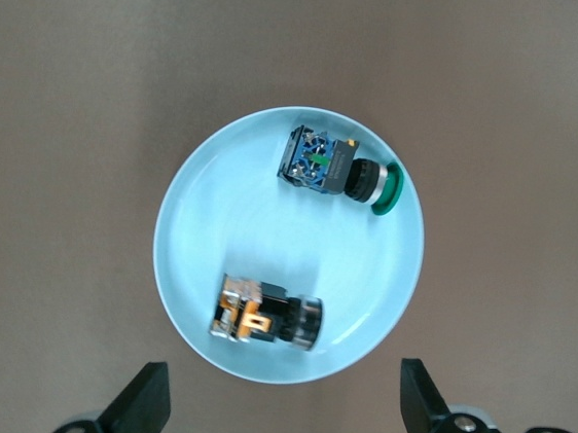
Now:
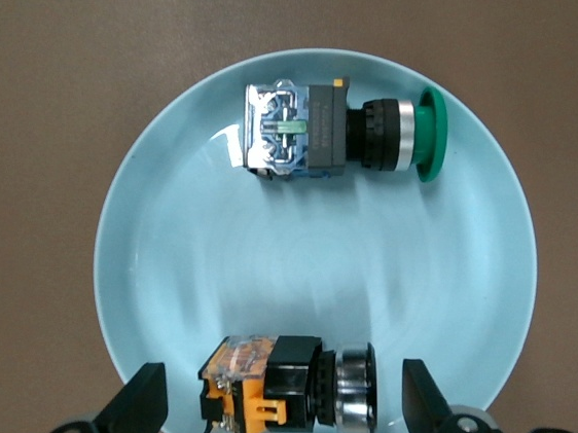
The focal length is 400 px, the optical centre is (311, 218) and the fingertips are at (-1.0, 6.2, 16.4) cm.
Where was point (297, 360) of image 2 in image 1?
[280, 297]
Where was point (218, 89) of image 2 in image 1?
[277, 116]
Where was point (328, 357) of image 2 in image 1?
[296, 301]
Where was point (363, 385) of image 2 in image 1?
[314, 322]
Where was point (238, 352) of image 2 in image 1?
[235, 284]
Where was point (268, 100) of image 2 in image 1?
[311, 138]
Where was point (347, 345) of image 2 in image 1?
[307, 297]
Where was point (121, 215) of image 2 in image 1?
[187, 173]
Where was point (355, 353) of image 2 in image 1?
[312, 303]
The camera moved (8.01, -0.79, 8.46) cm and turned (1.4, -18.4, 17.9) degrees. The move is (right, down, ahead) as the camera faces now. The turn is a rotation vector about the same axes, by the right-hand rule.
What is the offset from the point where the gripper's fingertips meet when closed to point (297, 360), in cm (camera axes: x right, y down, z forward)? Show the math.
Same point in image 1: (280, 297)
Lens distortion: small
With the camera's turn undone = (280, 297) rotated by (-1.4, 18.4, -17.9) degrees = (438, 296)
Shift in x = 438 - 297 = 141 px
Pixels from centre = 438 - 311 = 127 px
Depth = (focal length * move right - pixels from centre * move ahead) / shift = (400 * 8.01 - 127 * 8.46) / 141 = (3204 - 1074.42) / 141 = 2129.58 / 141 = 15.1 cm
Right of the camera = (x - centre x) * depth / focal length = (297 - 311) * 15.1 / 400 = -0.5 cm
Down from the camera = (y - centre y) * depth / focal length = (360 - 218) * 15.1 / 400 = 5.4 cm
From the fingertips = (right, down, depth) - fingertips = (-0.5, 5.4, 15.1) - (-1.0, 6.2, 16.4) = (0.5, -0.8, -1.3) cm
Between the fingers? yes
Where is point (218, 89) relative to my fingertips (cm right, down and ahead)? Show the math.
Same point in image 1: (277, 116)
Lens distortion: small
With the camera's turn undone = (277, 116) rotated by (-1.4, 18.4, -17.9) degrees = (376, 120)
Shift in x = 376 - 218 = 158 px
Pixels from centre = 376 - 311 = 65 px
Depth = (focal length * move right - pixels from centre * move ahead) / shift = (400 * 8.01 - 65 * 8.46) / 158 = (3204 - 549.9) / 158 = 2654.1 / 158 = 16.8 cm
Right of the camera = (x - centre x) * depth / focal length = (218 - 311) * 16.8 / 400 = -3.9 cm
Down from the camera = (y - centre y) * depth / focal length = (89 - 218) * 16.8 / 400 = -5.4 cm
From the fingertips = (right, down, depth) - fingertips = (-3.9, -5.4, 16.8) - (-1.0, 6.2, 16.4) = (-2.9, -11.6, 0.4) cm
Between the fingers? no
